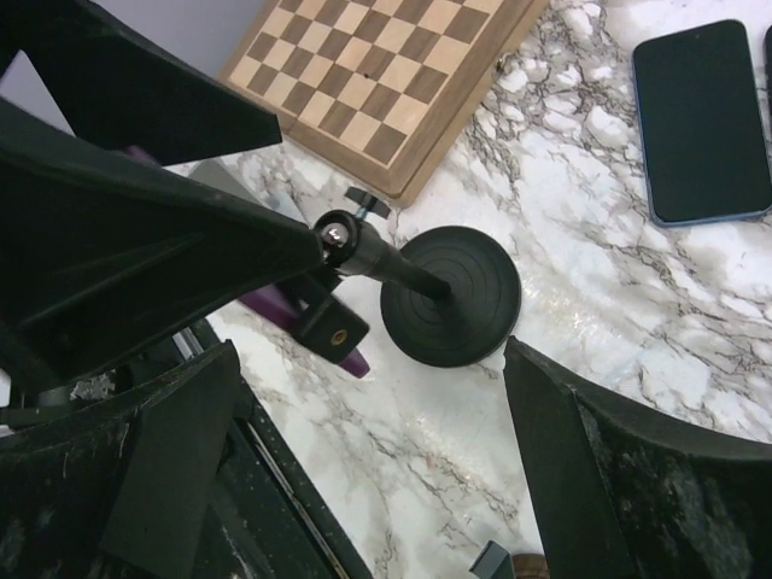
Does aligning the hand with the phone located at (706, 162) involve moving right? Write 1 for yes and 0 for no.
1
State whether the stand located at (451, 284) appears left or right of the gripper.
Right.
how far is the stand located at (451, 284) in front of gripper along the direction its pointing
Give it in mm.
Approx. 159 mm.
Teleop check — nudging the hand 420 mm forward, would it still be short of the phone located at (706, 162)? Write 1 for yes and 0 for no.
0
